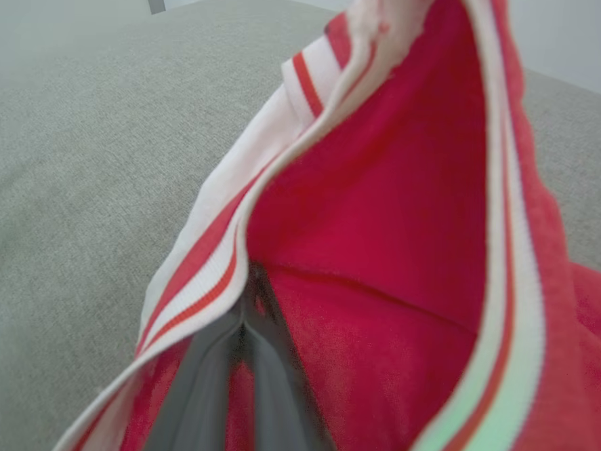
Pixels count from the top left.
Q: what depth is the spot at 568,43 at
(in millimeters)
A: Approximately 476 mm
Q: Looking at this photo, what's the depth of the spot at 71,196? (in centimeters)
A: Approximately 17.9 cm
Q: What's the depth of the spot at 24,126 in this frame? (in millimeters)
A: Approximately 228 mm
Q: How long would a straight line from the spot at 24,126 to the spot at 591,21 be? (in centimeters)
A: Approximately 64.6 cm
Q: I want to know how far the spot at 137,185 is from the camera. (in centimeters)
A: Approximately 18.6 cm
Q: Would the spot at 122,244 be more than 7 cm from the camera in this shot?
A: Yes
